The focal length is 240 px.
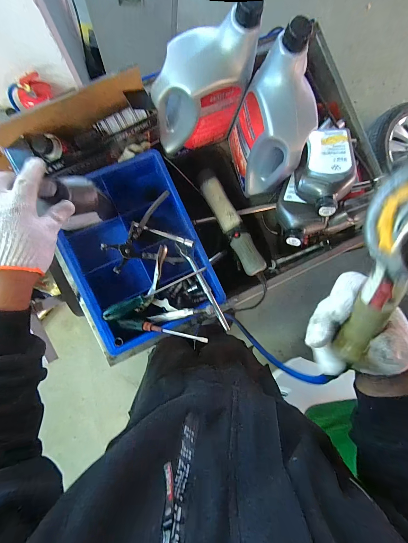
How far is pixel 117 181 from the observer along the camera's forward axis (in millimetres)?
529

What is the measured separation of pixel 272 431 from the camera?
29.2cm

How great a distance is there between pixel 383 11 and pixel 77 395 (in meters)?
2.942

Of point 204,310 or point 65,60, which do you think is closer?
point 204,310

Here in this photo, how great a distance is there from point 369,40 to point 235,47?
73.42 inches

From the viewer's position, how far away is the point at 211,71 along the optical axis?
17.09 inches

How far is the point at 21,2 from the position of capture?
2.562ft

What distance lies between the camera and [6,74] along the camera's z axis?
39.92 inches

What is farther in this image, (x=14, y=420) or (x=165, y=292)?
(x=165, y=292)

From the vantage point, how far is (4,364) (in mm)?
288

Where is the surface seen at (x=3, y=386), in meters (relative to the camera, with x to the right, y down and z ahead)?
(-0.240, 0.138, 0.284)

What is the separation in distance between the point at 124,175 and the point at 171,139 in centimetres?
16.2

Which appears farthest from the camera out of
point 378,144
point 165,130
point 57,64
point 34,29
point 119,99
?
point 378,144

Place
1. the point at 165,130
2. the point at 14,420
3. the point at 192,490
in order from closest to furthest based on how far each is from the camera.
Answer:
the point at 192,490 < the point at 14,420 < the point at 165,130

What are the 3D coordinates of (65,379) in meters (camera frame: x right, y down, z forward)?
(-0.800, 0.629, 1.380)

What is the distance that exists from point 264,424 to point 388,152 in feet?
5.941

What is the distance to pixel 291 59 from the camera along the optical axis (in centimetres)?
41.4

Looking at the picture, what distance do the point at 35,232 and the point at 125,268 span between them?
0.273 metres

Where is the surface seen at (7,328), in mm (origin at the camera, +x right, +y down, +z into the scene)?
(-245, 71, 297)

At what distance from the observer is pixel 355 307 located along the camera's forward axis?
0.713ft

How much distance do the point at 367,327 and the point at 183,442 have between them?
0.232 m

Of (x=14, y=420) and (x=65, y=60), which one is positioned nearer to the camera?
(x=14, y=420)

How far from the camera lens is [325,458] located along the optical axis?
27.4 centimetres
